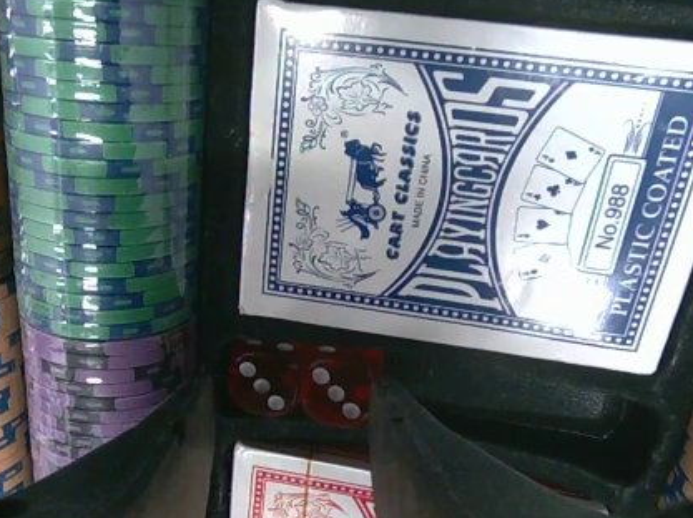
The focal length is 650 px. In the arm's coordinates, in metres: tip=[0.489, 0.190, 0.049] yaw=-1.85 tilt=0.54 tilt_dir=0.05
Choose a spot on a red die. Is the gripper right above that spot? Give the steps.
Red die: at (265, 371)
Spot straight below the gripper: (293, 382)
Gap right in the image ≈ -0.007 m
Gap up in the image ≈ 0.002 m
Image right, in the arm's axes = (cos(yaw), sin(yaw)) = (cos(-1.85), sin(-1.85)) = (-0.276, -0.961)
Image up, in the arm's axes = (-sin(yaw), cos(yaw)) = (0.961, -0.276)
Move = gap right · image right + gap up · image up = -0.007 · (-0.276, -0.961) + 0.002 · (0.961, -0.276) = (0.004, 0.006) m
New position = tip + move = (0.489, 0.190) + (0.004, 0.006) = (0.493, 0.196) m
Distance to move = √(0.004² + 0.006²) = 0.007 m
Lined up (within 0.02 m)? 0.007 < 0.02, so yes
